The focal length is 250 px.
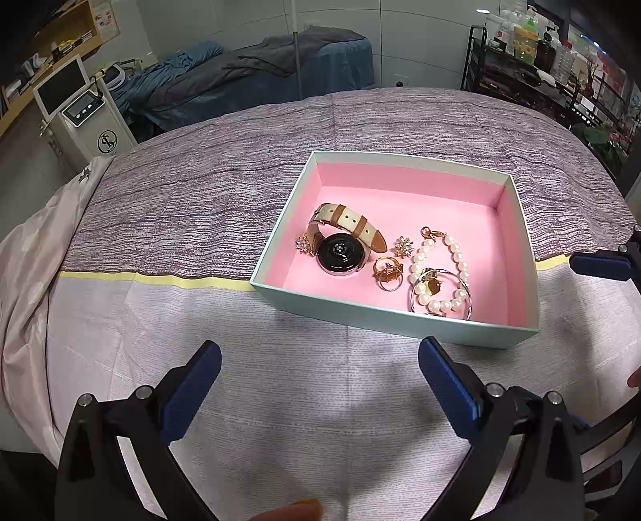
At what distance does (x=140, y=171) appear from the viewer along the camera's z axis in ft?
1.196

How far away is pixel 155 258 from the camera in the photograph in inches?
9.79

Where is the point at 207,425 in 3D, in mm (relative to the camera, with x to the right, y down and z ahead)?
(-90, 124, 153)

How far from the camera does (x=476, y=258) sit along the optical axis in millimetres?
189

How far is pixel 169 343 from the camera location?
0.193m

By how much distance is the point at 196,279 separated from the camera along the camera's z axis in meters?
0.230

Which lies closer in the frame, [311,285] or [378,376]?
[378,376]

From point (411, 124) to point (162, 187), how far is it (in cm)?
39.8

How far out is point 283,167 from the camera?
0.295 meters

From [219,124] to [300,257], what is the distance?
0.378 m

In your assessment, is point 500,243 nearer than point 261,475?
No

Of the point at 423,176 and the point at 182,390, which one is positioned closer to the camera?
the point at 182,390

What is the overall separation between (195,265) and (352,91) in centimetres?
43.4

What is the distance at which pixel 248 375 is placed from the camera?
17.5 cm

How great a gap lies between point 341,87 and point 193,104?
0.738 m

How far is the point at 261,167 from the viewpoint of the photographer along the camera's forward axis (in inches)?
12.06

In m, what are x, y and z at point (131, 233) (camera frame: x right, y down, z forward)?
(-0.272, -0.053, 0.275)
